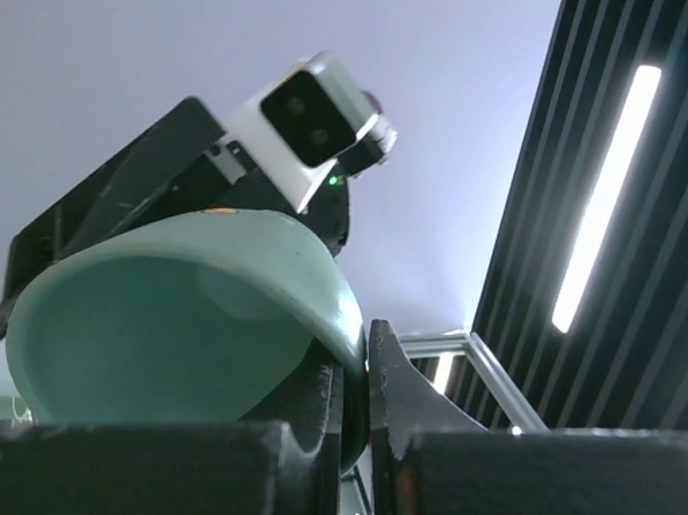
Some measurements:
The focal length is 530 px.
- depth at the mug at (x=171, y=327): 0.163 metres
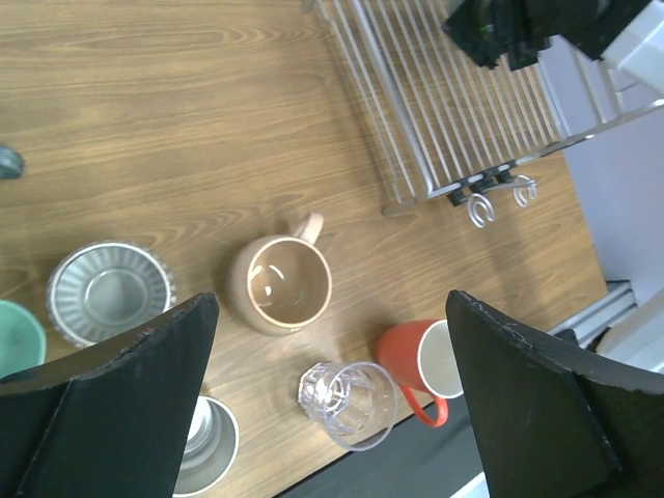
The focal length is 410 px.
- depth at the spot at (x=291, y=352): 0.461 metres
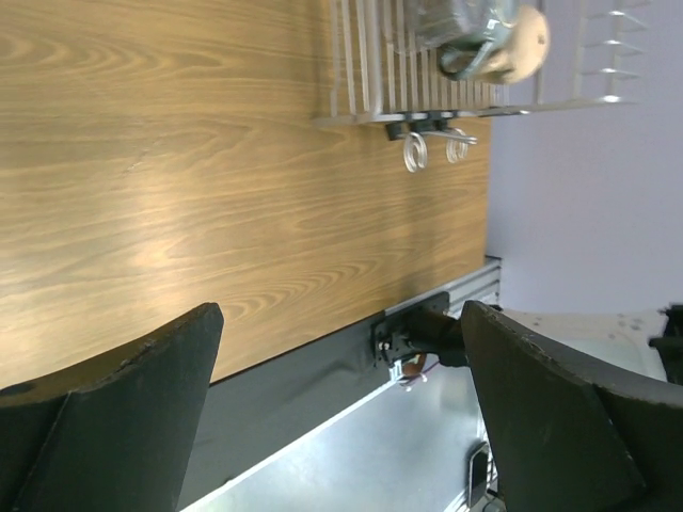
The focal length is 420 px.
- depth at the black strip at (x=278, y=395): 0.485 metres
